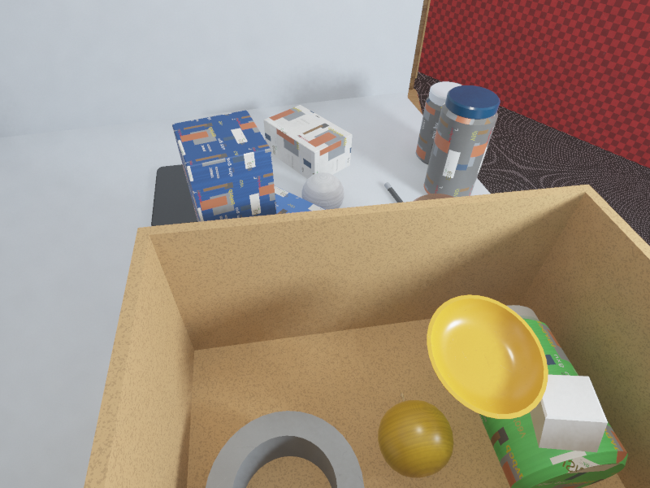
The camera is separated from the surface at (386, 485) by 34.9cm.
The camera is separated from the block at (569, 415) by 26.9cm.
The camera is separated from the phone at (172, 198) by 59.5cm.
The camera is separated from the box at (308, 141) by 61.5cm.
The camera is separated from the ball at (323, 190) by 54.6cm.
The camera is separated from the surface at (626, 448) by 34.5cm.
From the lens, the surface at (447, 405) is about 39.8cm away.
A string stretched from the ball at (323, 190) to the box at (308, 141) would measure 10.8cm.
